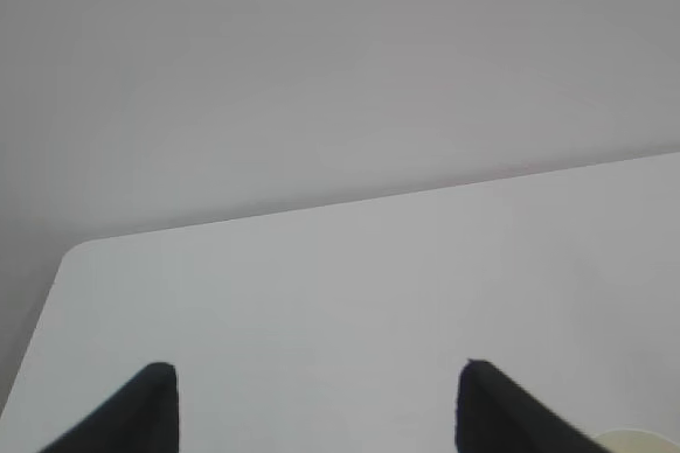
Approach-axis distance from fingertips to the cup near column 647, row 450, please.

Roughly 17.5 cm.

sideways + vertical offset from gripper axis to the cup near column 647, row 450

Adjust 19.4 cm right and 15.1 cm down.

